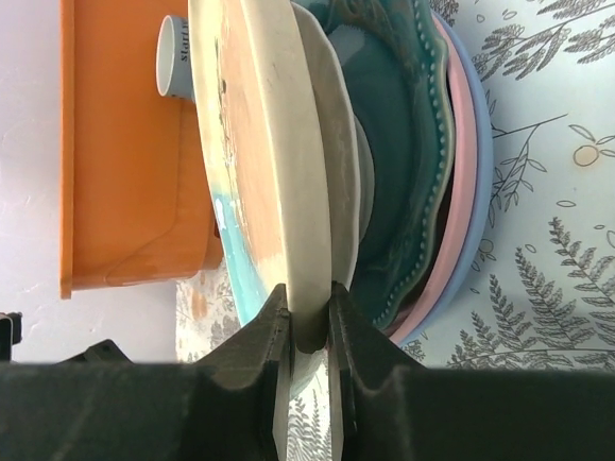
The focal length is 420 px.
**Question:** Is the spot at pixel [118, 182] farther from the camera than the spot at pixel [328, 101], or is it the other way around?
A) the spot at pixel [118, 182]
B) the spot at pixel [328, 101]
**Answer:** A)

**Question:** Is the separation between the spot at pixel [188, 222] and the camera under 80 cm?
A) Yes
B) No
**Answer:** A)

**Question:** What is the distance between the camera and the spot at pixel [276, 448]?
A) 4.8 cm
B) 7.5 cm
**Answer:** B)

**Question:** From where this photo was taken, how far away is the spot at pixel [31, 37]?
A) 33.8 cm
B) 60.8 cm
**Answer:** B)

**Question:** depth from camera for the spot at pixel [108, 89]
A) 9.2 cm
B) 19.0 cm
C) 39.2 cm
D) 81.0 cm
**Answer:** C)

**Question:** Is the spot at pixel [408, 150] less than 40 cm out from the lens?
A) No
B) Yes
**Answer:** B)

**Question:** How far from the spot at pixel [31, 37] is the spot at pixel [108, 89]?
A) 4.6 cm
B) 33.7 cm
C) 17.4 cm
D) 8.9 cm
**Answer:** B)

